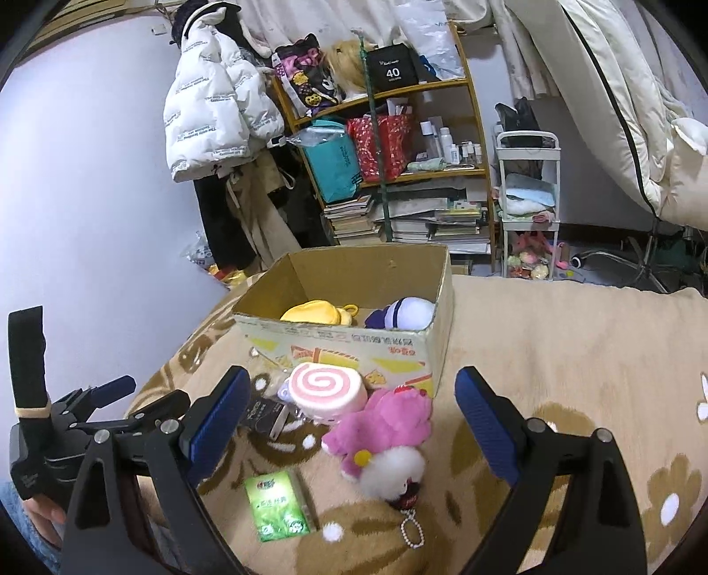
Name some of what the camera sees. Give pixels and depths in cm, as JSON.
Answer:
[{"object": "yellow plush", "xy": [312, 313], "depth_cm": 37.7}]

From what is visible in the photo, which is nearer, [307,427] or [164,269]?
[307,427]

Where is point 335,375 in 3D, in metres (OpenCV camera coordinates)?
(-0.018, 0.085, 0.274)

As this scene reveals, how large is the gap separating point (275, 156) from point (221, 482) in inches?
46.81

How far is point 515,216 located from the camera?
714mm

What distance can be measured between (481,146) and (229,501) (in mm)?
1056

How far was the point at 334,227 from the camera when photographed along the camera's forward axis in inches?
45.35

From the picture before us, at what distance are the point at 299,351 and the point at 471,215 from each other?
880 mm

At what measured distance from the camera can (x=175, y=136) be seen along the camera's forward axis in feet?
2.113

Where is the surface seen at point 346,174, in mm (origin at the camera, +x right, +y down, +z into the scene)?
(-23, -447, 957)

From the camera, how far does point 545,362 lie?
255 millimetres

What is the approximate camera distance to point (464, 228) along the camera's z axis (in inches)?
38.96

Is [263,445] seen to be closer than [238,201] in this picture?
Yes

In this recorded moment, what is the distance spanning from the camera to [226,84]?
66.4 cm

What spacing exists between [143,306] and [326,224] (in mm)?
939

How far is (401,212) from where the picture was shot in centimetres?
103.3

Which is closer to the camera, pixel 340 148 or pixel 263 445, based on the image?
pixel 263 445

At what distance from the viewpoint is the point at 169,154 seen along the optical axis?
0.660 meters
